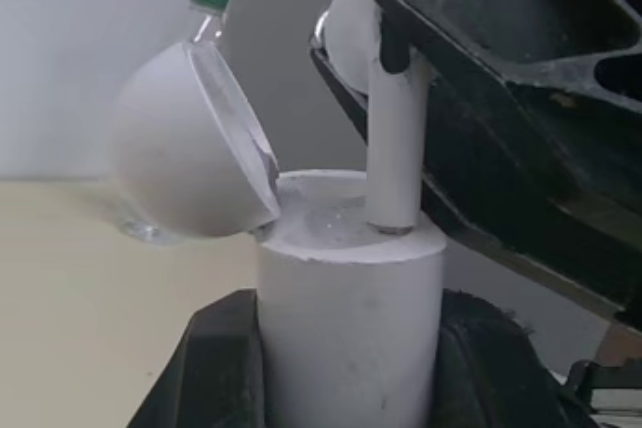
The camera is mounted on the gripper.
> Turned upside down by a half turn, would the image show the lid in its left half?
No.
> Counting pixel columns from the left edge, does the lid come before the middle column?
Yes.
